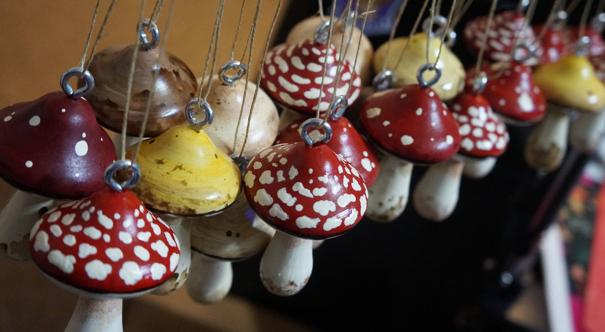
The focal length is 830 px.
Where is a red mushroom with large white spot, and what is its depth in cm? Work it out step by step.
Position in the image: (302, 204)
Edge pixels: (281, 294), (320, 120)
Apparent size = √((320 − 281)² + (294 − 120)²) = 178 px
Real size ≈ 7.6 cm
Depth = focal length × real size / apparent size = 830 × 7.6 / 178 = 35.4 cm
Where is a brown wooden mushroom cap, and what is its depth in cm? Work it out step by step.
Position in the image: (117, 87)
Edge pixels: (80, 82), (192, 97)
Apparent size = √((192 − 80)² + (97 − 82)²) = 113 px
Real size ≈ 4.9 cm
Depth = focal length × real size / apparent size = 830 × 4.9 / 113 = 36.0 cm
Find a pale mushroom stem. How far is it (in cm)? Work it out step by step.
Position in the image: (184, 257)
Edge pixels: (171, 293), (184, 218)
Apparent size = √((184 − 171)² + (293 − 218)²) = 76 px
Real size ≈ 3.6 cm
Depth = focal length × real size / apparent size = 830 × 3.6 / 76 = 39.3 cm
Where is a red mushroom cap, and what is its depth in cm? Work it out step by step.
Position in the image: (104, 244)
Edge pixels: (29, 237), (179, 251)
Apparent size = √((179 − 29)² + (251 − 237)²) = 151 px
Real size ≈ 5.6 cm
Depth = focal length × real size / apparent size = 830 × 5.6 / 151 = 30.8 cm
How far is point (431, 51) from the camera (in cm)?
46.8
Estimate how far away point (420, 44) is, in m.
0.467
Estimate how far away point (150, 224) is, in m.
0.321
